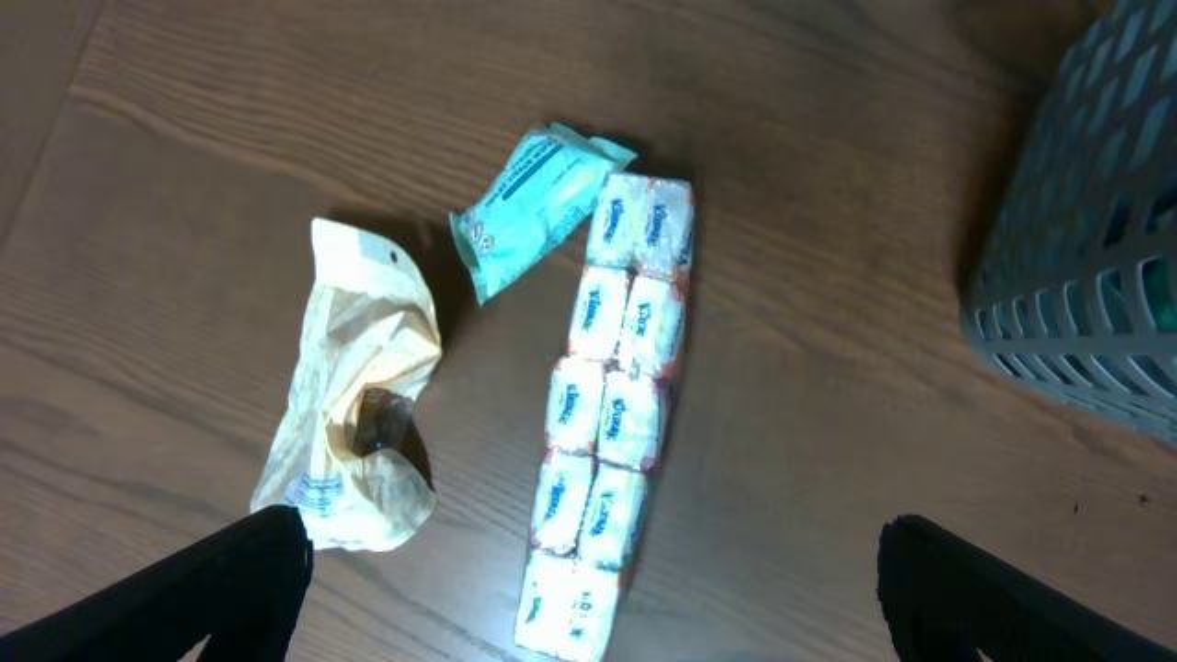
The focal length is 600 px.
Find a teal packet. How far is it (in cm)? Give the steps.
Position in the image: (537, 203)
Edge pixels: (469, 268), (594, 136)
Span in the image = √((594 - 469)² + (268 - 136)²) = 182 px
True span ≈ 11.5 cm
Depth = focal length · true span / span in the image = 600 · 11.5 / 182 = 37.9 cm
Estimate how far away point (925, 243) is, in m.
0.387
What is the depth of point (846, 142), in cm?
39.8
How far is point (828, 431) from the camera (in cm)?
38.3
